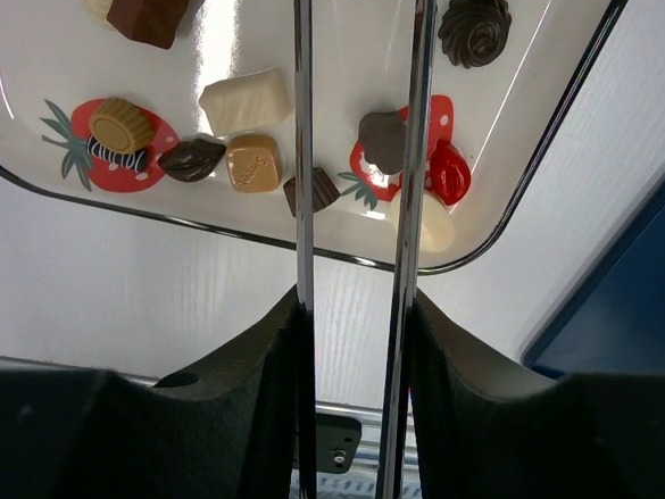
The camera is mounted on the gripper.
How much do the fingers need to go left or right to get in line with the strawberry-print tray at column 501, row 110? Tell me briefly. Just about 6.7 cm right.
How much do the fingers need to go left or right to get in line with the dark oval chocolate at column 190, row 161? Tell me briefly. Just about 7.8 cm left.
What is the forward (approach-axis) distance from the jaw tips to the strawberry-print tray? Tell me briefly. Estimated 9.5 cm.
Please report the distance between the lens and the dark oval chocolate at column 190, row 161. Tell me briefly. Its depth is about 21.0 cm.
